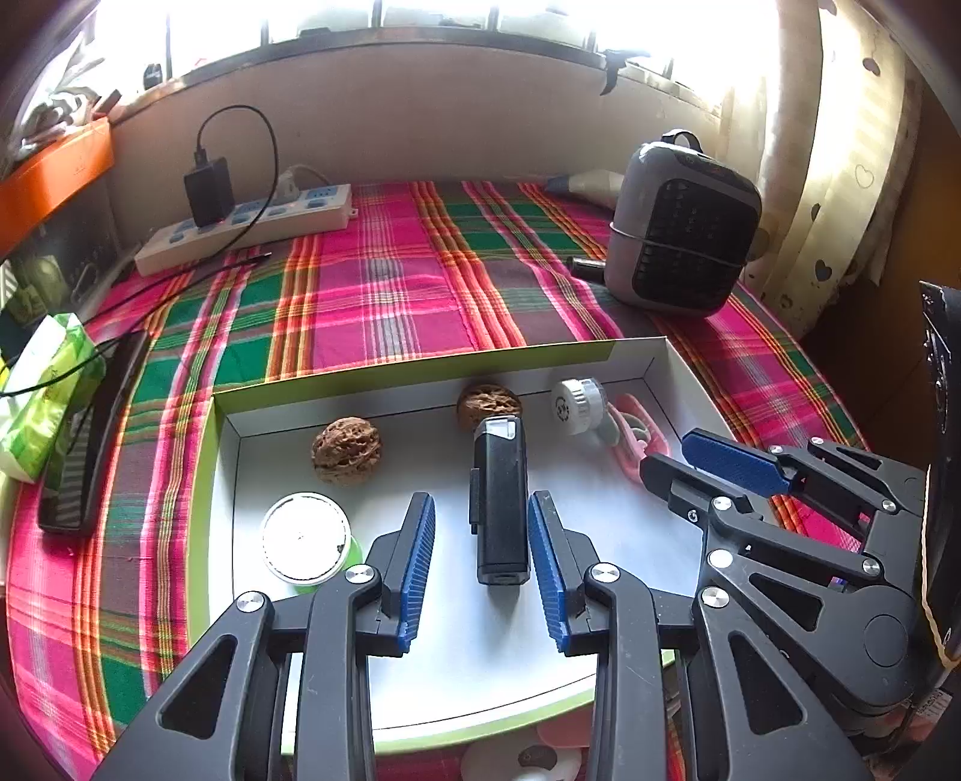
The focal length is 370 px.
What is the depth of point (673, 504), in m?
0.126
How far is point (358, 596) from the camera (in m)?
0.071
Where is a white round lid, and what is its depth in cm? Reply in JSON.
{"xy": [305, 532], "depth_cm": 11.0}
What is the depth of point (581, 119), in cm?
37.5
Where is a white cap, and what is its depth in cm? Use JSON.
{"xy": [578, 402], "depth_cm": 16.5}
